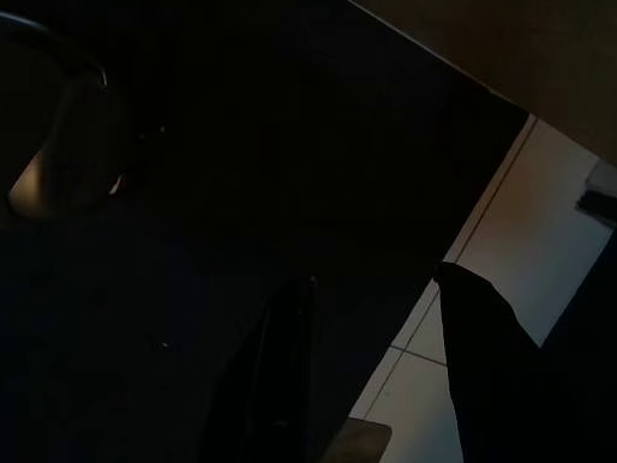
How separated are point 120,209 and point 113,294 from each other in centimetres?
12.4

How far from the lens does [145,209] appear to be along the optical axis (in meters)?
0.649

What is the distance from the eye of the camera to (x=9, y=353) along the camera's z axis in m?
0.697

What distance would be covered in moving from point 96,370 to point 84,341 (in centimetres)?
5.0

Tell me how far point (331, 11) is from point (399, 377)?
58.9cm

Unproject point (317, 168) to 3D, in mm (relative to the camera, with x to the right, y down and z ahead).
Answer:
(13, -87, 664)

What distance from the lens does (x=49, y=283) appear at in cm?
67.0

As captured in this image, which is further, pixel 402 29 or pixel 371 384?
pixel 371 384

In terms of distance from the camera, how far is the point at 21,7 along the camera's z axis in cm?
53.0

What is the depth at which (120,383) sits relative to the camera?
0.738 meters

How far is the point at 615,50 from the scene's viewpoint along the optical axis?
29.6 centimetres

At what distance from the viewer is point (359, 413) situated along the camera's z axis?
841 mm

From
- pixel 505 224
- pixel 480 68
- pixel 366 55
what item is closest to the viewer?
pixel 480 68

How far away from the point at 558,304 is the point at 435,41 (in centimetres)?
57.1

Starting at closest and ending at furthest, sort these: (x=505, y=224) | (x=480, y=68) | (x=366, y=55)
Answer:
(x=480, y=68)
(x=366, y=55)
(x=505, y=224)

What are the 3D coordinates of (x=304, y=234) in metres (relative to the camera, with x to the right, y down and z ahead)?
(-0.005, 0.003, 0.696)

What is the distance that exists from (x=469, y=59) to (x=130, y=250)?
0.486m

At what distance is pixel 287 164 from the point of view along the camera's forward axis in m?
0.655

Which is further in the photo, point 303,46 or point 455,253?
point 455,253

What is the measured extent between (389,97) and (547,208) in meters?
0.335

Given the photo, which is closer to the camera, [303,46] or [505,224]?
[303,46]

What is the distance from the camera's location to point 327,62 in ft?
1.995

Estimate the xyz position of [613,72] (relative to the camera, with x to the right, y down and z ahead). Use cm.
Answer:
(21.8, -11.4, 33.0)
